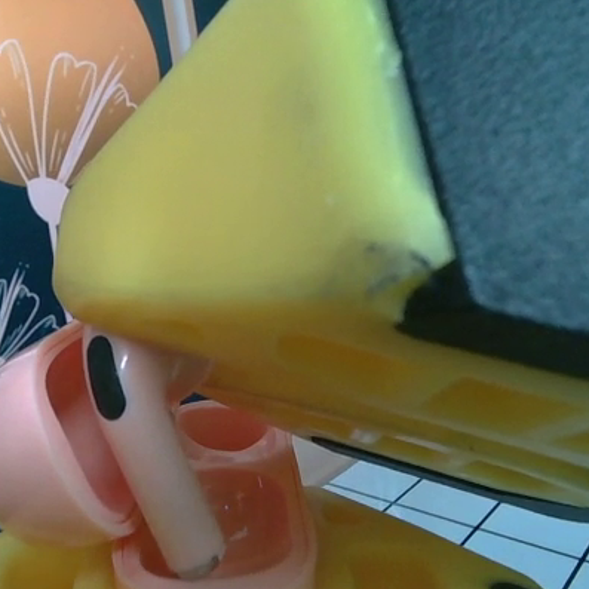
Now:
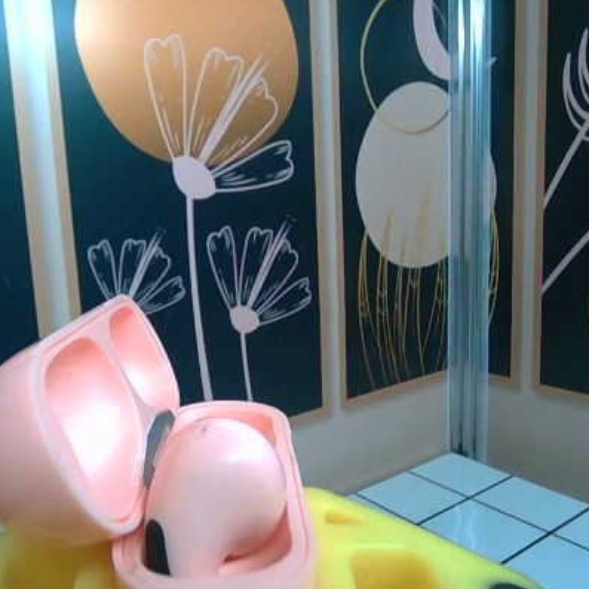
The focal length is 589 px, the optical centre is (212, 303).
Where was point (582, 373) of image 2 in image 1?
hidden
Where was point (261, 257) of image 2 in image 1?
hidden
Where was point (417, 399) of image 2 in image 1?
hidden
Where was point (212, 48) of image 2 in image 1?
[58, 53]
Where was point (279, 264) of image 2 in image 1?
hidden
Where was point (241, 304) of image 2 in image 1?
hidden
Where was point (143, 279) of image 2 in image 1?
[8, 324]
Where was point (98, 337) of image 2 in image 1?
moved
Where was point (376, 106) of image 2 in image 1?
hidden
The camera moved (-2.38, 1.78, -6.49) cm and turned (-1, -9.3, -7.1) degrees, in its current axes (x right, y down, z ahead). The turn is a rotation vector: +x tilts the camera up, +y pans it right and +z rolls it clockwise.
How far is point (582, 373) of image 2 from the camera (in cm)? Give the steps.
Match in image 1: hidden, so can't triangulate
Depth ≈ 75.8 cm
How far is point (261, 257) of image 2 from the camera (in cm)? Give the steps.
Match in image 1: hidden, so can't triangulate
Depth ≈ 68.3 cm
